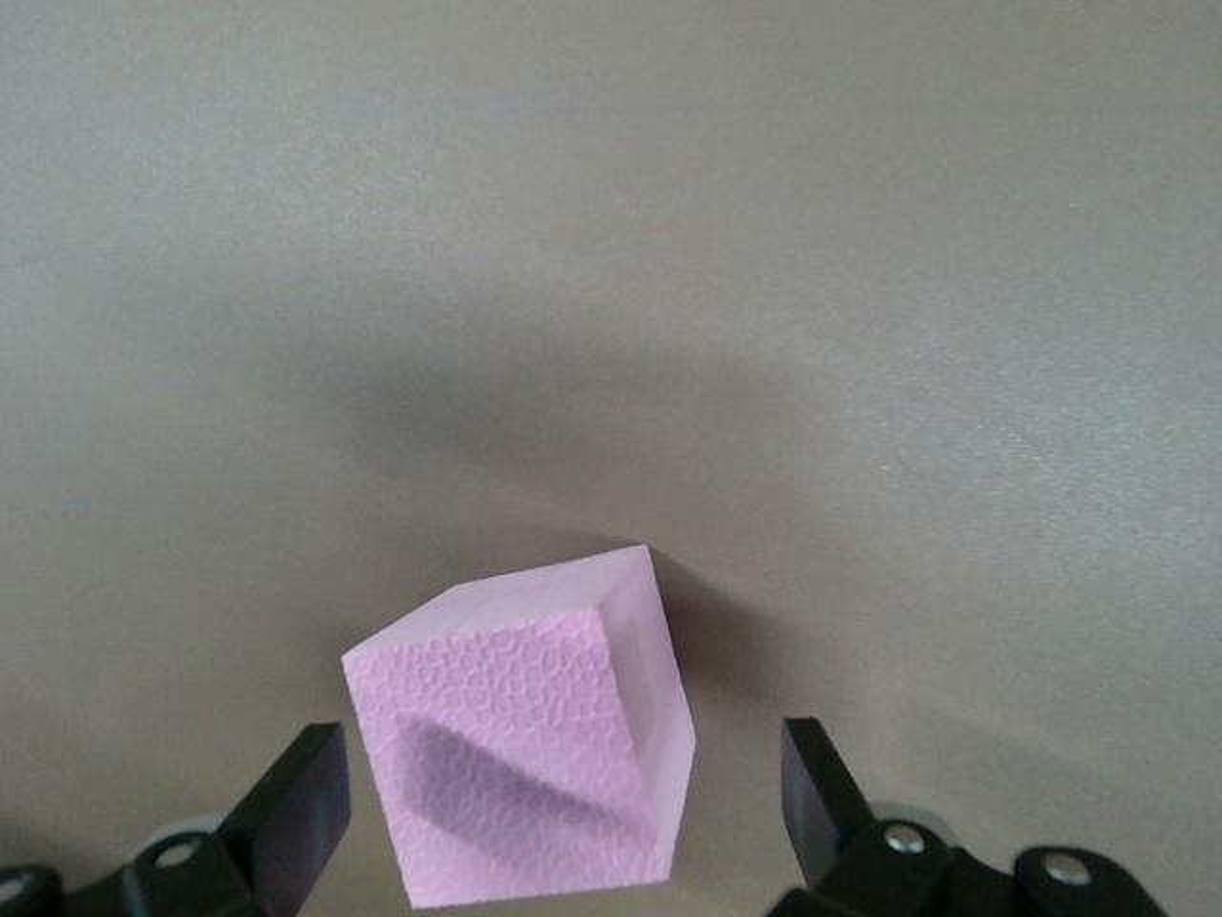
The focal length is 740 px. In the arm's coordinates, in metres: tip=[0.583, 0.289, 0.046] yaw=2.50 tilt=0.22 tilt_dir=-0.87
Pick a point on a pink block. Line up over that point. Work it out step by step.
Pink block: pixel (526, 767)
Spot straight below the gripper: (567, 730)
Error right in the image ~ -0.006 m
Error up in the image ~ -0.004 m
Image right, in the arm's axes = (cos(yaw), sin(yaw)) = (cos(2.50), sin(2.50)) = (-0.801, 0.598)
Image up, in the arm's axes = (-sin(yaw), cos(yaw)) = (-0.598, -0.801)
Move = error right * image right + error up * image up = -0.006 * (-0.801, 0.598) + (-0.004) * (-0.598, -0.801) = (0.007, 0.000) m
New position = tip + move = (0.583, 0.289) + (0.007, 0.000) = (0.590, 0.289) m
Distance to move = sqrt(0.007**2 + 0.000**2) = 0.007 m
Lined up before moving (within 0.02 m)? 0.007 < 0.02, so yes
